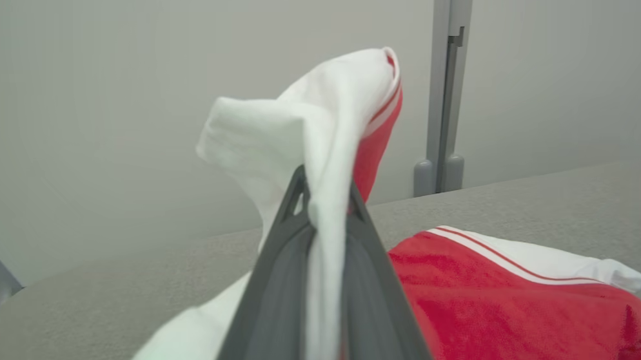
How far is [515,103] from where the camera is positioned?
0.599 m

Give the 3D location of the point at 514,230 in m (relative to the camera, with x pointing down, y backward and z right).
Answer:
(0.049, -0.303, 0.188)

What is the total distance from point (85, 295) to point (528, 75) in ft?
2.452

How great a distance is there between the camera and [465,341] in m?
0.198

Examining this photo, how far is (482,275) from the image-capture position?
24.6cm

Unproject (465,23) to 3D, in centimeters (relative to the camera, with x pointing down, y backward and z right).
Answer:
(-26.6, -50.6, 24.7)

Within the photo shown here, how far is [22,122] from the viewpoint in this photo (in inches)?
20.71

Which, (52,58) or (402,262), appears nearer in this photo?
(402,262)

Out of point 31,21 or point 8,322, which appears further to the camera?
point 31,21

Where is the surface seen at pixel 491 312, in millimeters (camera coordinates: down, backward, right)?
(85, -202, 108)

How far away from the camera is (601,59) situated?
561 millimetres

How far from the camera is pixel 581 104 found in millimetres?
614

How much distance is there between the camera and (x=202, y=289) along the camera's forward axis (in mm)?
306

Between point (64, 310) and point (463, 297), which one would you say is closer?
point (463, 297)

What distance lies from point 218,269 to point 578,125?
0.755 meters

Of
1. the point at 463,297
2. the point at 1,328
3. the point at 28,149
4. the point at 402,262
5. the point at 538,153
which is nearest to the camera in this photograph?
the point at 463,297

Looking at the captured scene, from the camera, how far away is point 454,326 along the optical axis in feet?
0.681

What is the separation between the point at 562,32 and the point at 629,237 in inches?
17.18

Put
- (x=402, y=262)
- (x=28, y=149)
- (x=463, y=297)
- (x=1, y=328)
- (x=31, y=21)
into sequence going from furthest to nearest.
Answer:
(x=28, y=149) → (x=31, y=21) → (x=1, y=328) → (x=402, y=262) → (x=463, y=297)

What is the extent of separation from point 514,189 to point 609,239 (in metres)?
0.103

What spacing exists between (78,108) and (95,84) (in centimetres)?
5.6

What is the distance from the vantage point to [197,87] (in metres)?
0.523

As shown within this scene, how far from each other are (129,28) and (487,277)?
562mm
